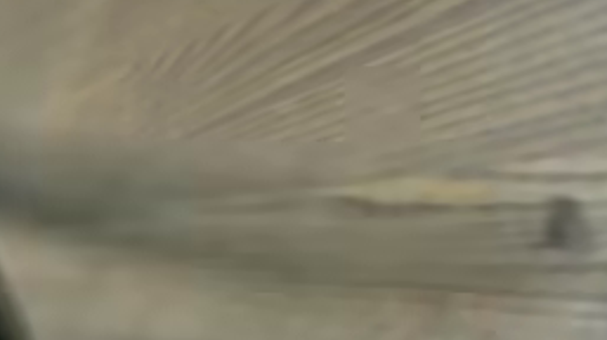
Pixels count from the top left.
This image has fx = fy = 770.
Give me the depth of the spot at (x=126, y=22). 57.3 centimeters
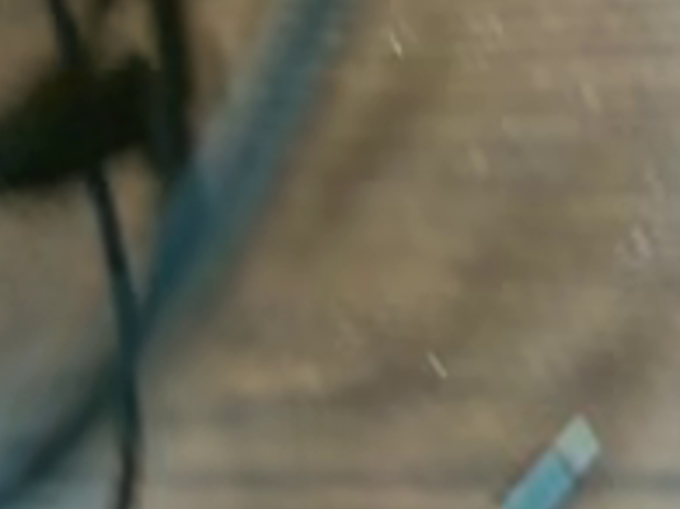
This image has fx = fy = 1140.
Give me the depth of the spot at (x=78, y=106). 28.6 centimeters
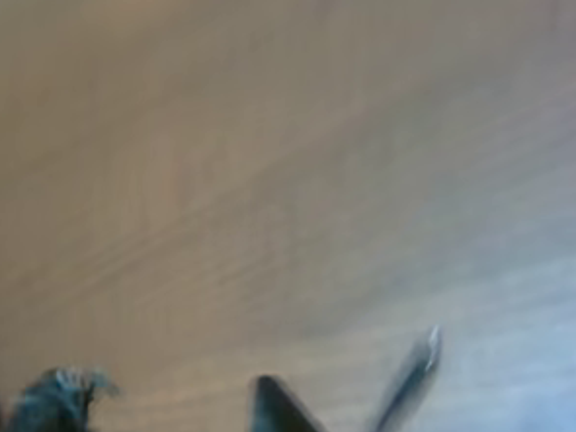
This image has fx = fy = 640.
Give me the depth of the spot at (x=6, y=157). 51.4 centimeters
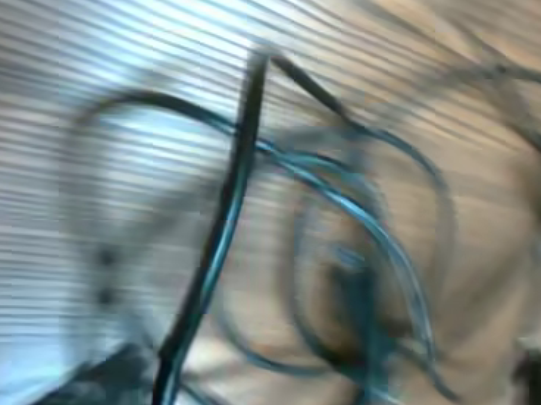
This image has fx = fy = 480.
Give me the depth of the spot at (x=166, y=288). 19.0 centimeters
